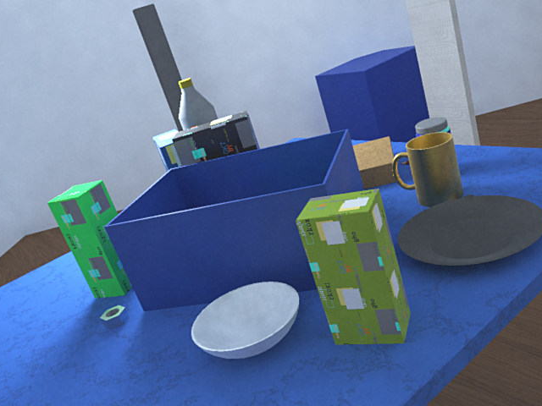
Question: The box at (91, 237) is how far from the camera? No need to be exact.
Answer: about 39 inches

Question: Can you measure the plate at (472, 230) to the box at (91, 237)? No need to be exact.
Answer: about 26 inches

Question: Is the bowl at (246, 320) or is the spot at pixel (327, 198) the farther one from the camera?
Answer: the bowl at (246, 320)

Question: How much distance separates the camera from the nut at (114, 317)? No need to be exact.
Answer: about 36 inches

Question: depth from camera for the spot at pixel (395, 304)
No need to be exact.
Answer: about 25 inches

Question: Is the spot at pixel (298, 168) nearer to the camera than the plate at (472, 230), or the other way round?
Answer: the plate at (472, 230)

